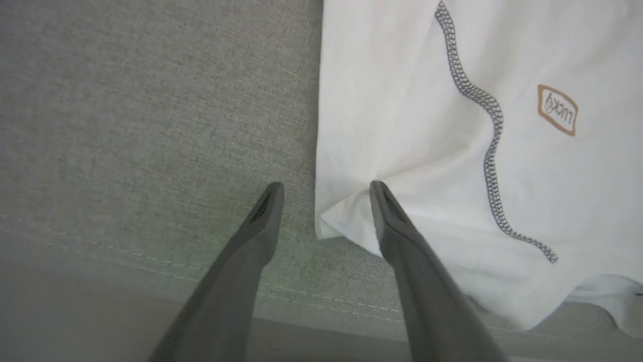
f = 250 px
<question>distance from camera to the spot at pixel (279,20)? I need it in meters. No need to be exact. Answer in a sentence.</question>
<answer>The spot at pixel (279,20) is at a depth of 0.13 meters.</answer>
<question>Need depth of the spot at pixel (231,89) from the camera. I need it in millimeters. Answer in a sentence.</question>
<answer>The camera sees the spot at pixel (231,89) at a depth of 120 millimeters.</answer>
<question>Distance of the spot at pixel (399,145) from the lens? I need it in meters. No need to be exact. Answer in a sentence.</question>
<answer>The spot at pixel (399,145) is at a depth of 0.12 meters.</answer>
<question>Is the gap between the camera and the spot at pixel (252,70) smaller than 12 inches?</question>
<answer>yep</answer>
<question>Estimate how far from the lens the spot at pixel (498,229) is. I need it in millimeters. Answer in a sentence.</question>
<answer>From the viewpoint of this photo, the spot at pixel (498,229) is 143 millimeters away.</answer>
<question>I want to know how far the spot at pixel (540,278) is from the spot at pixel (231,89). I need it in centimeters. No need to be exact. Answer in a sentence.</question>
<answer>The Euclidean distance from the spot at pixel (540,278) to the spot at pixel (231,89) measures 21 centimeters.</answer>
